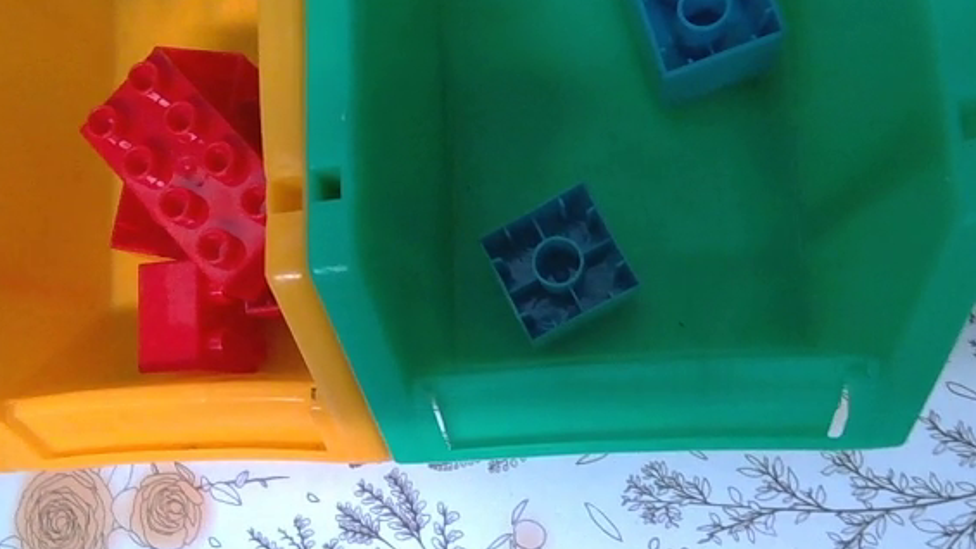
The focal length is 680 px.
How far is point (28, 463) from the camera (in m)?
0.197
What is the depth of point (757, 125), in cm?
18.8
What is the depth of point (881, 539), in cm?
17.6
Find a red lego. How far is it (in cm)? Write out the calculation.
Position in the image: (196, 328)
Edge pixels: (139, 316), (249, 316)
Apparent span = 249 - 139 = 110 px
Physical span ~ 3.0 cm
Distance = focal length * physical span / apparent span = 680 * 3.0 / 110 = 18.5 cm
